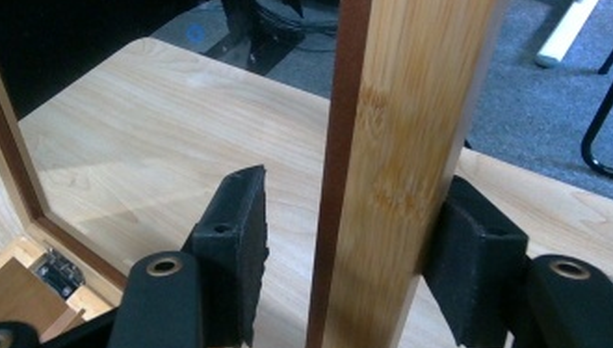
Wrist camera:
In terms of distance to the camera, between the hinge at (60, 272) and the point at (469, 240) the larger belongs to the hinge at (60, 272).
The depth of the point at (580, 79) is 120.8 centimetres.
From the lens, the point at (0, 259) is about 23.1 centimetres away.
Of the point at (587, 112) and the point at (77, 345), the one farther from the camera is the point at (587, 112).
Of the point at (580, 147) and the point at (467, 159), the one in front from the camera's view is the point at (467, 159).
